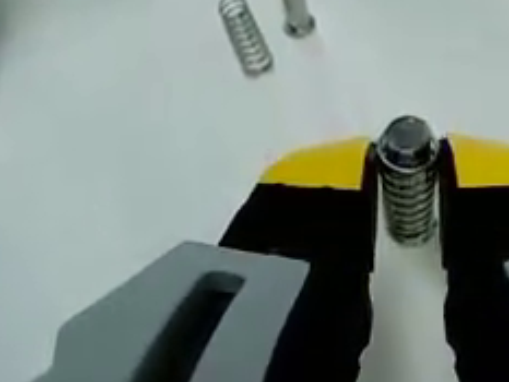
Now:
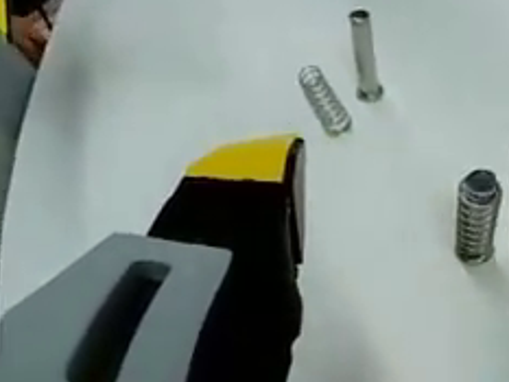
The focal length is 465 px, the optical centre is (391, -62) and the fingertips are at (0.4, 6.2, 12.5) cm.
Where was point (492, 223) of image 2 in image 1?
[429, 196]
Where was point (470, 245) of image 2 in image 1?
[407, 222]
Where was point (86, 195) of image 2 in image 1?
out of view
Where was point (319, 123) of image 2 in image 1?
[238, 61]
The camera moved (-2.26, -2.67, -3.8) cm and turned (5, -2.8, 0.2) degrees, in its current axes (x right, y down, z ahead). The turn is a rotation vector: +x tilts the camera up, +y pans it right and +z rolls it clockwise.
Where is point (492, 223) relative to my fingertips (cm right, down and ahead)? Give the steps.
In image 1: (429, 196)
Lens distortion: too large to triangulate
Depth by eye ≈ 15.2 cm
Right of the camera ≈ 3.9 cm
Down from the camera ≈ 11.0 cm
Offset = (right, down, depth) - fingertips = (3.9, 11.0, 15.2) - (0.4, 6.2, 12.5) = (3.5, 4.8, 2.7) cm
Between the fingers? no
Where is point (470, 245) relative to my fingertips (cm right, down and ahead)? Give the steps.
In image 1: (407, 222)
Lens distortion: too large to triangulate
Depth by eye ≈ 15.9 cm
Right of the camera ≈ 3.3 cm
Down from the camera ≈ 12.7 cm
Offset = (right, down, depth) - fingertips = (3.3, 12.7, 15.9) - (0.4, 6.2, 12.5) = (2.9, 6.5, 3.4) cm
Between the fingers? no
